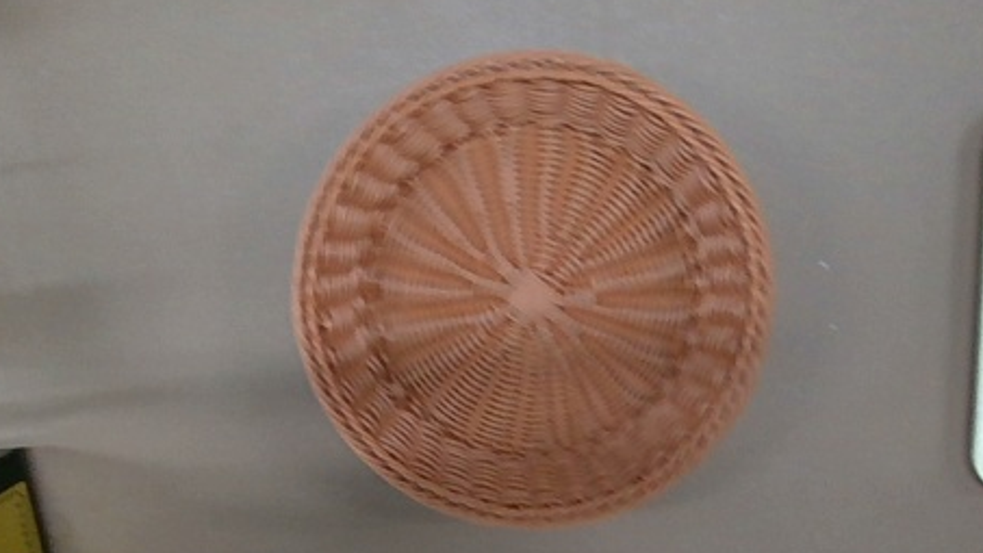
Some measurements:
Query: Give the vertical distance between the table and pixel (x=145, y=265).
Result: Measured up from the table, pixel (x=145, y=265) is at 0.000 m.
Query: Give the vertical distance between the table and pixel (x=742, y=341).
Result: Relative to the table, the height of pixel (x=742, y=341) is 0.055 m.
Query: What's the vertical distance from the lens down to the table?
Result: The lens's height over the table is 0.573 m.
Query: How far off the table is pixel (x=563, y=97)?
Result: Pixel (x=563, y=97) is 0.037 m above the table.
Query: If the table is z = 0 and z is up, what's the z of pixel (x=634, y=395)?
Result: Measured up from the table, pixel (x=634, y=395) is at 0.016 m.
